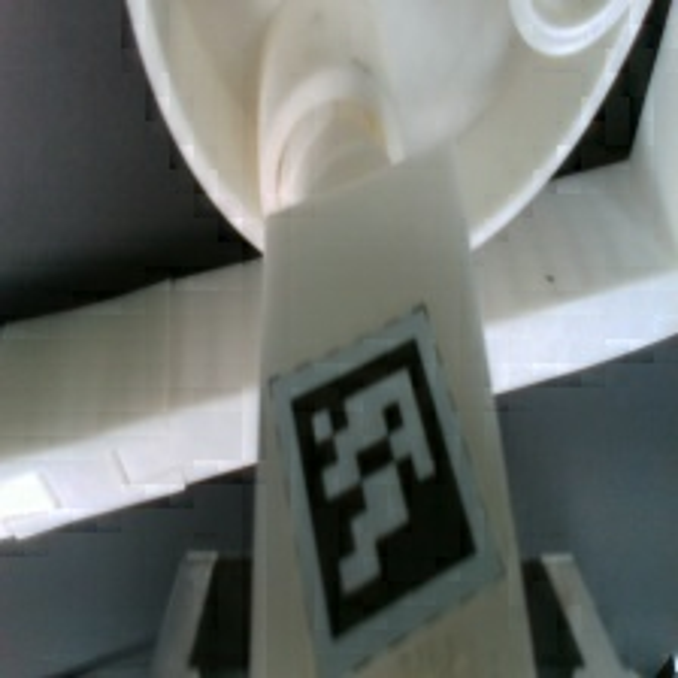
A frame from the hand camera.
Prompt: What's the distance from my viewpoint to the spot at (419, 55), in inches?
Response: Estimated at 5.0 in.

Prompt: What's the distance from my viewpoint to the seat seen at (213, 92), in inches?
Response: Estimated at 4.3 in.

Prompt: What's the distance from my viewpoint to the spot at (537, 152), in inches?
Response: Estimated at 4.8 in.

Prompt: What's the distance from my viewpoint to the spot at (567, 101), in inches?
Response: Estimated at 4.7 in.

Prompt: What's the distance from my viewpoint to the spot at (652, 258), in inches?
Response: Estimated at 5.6 in.

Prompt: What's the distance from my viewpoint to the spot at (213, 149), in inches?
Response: Estimated at 4.1 in.

